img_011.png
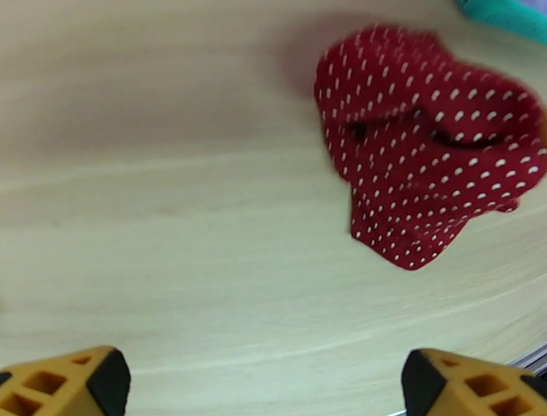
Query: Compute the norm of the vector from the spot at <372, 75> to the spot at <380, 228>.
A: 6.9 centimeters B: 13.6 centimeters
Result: B
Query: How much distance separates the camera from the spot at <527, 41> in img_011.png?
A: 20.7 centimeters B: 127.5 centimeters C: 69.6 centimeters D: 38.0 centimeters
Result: D
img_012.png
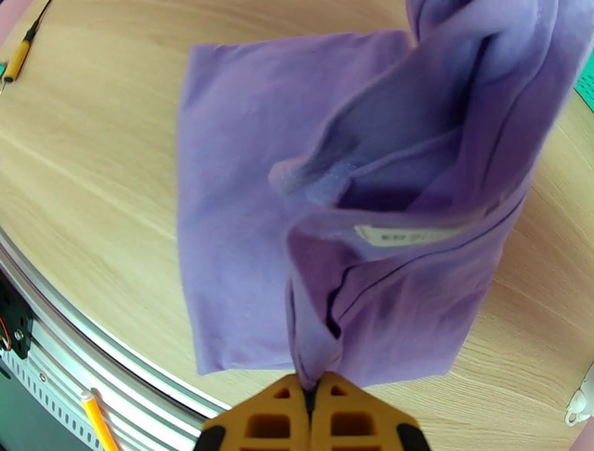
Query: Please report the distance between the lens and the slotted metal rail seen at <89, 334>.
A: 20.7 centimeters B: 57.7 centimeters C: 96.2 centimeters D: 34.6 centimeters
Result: A
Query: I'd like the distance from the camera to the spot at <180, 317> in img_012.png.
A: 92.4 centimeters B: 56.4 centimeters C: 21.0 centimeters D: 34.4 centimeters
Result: C
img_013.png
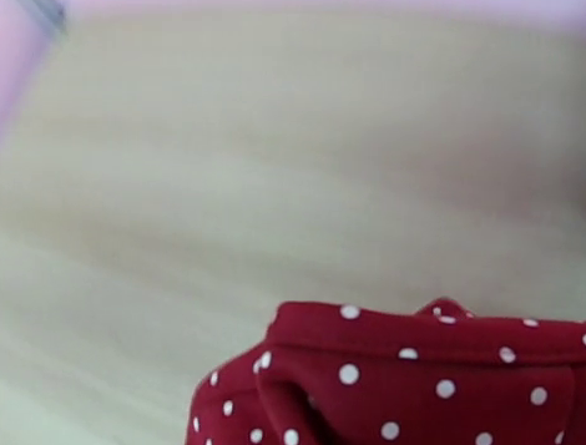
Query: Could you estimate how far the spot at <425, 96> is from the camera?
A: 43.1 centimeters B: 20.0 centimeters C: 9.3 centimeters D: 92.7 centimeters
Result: A
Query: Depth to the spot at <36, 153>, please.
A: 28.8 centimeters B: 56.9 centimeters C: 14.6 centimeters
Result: B
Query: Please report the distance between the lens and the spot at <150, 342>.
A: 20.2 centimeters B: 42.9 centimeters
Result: B
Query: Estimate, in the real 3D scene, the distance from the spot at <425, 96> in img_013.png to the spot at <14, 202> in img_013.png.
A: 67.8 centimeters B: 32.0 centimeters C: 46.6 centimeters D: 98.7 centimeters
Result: C
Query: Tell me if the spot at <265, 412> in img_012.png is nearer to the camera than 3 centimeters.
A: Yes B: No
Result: B
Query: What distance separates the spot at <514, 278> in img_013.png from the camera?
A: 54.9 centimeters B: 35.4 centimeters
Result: B
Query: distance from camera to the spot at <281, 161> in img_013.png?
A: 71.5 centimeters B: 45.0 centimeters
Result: B
